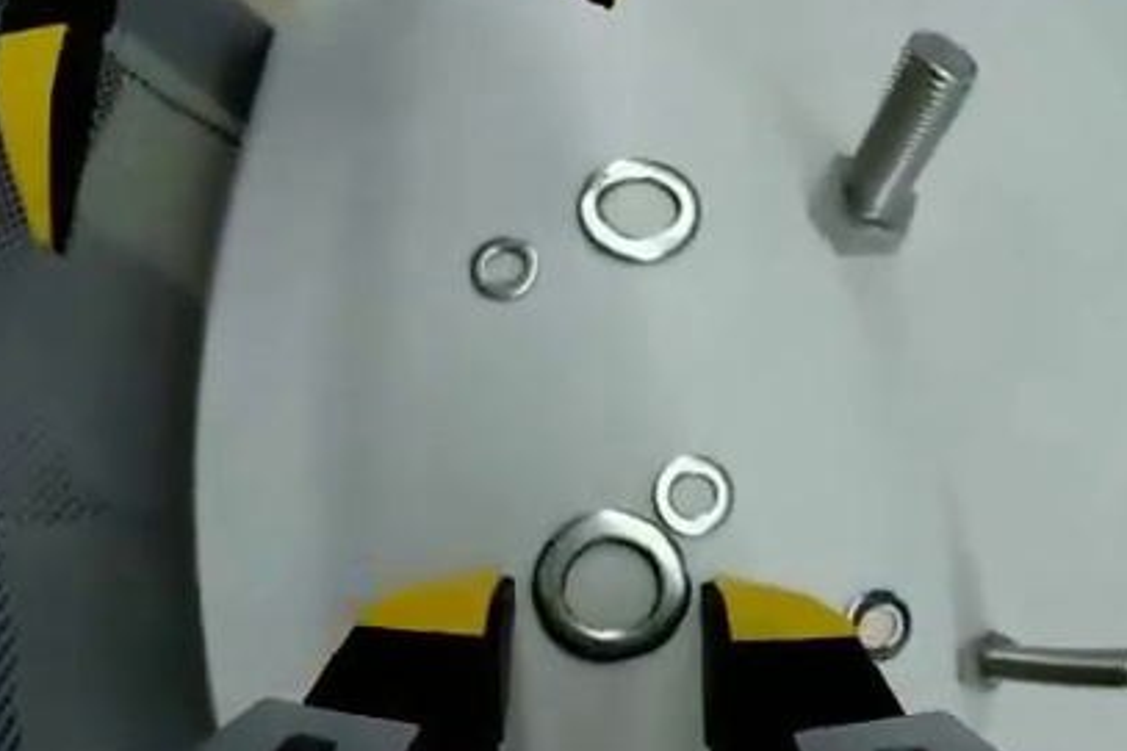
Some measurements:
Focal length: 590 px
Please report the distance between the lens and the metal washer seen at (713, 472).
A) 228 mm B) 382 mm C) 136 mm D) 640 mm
C) 136 mm
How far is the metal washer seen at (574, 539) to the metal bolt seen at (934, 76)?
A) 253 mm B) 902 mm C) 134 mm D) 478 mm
C) 134 mm
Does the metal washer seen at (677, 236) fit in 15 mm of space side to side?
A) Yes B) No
B) No
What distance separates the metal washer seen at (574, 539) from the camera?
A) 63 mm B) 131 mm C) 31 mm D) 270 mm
B) 131 mm
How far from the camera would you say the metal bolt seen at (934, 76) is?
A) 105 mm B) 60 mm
A) 105 mm
